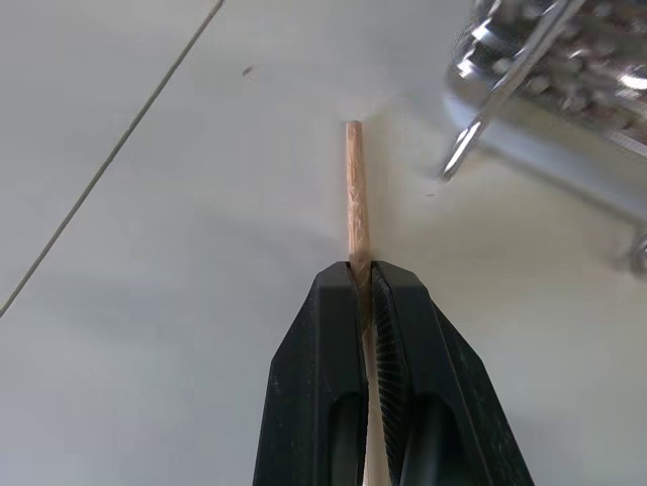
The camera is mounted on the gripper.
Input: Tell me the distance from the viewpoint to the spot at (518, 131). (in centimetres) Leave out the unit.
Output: 10.0
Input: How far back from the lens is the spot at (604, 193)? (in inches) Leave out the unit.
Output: 4.2
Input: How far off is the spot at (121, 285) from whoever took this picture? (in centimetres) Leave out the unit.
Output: 11.3
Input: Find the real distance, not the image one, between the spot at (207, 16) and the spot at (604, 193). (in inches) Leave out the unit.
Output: 5.2
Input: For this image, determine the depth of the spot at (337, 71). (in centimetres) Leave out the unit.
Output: 12.2
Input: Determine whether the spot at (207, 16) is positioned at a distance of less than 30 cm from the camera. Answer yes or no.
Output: yes
